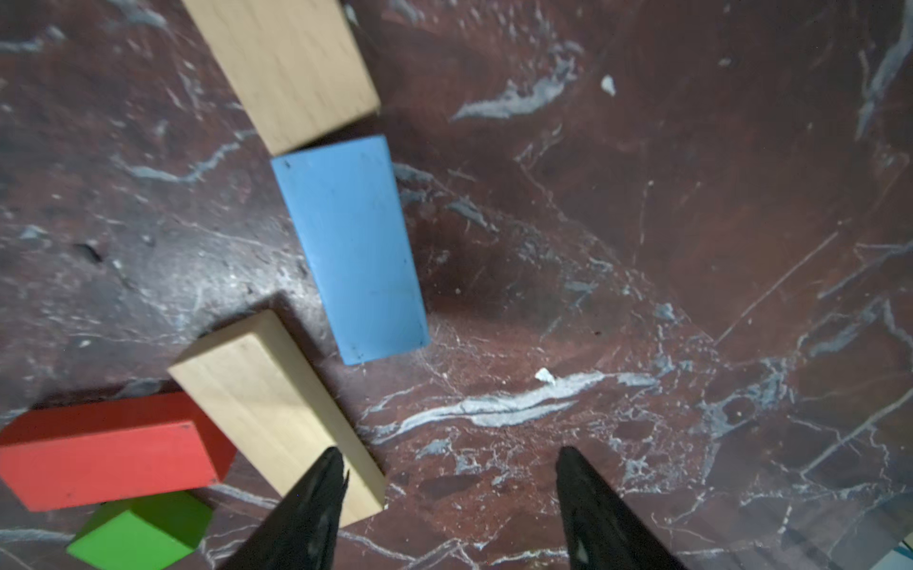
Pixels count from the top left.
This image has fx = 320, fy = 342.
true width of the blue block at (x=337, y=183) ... 0.03 meters
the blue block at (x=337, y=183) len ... 0.06 meters
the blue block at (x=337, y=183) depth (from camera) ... 0.08 meters
